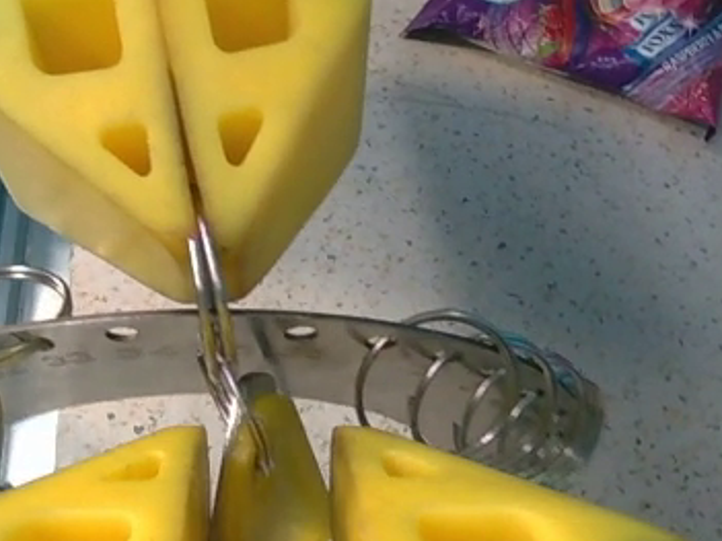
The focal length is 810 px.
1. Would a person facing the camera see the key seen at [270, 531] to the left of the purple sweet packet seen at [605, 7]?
no
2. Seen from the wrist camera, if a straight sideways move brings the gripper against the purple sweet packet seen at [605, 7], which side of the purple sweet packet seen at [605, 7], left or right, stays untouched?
right
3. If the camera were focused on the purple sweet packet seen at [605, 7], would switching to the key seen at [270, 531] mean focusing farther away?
no
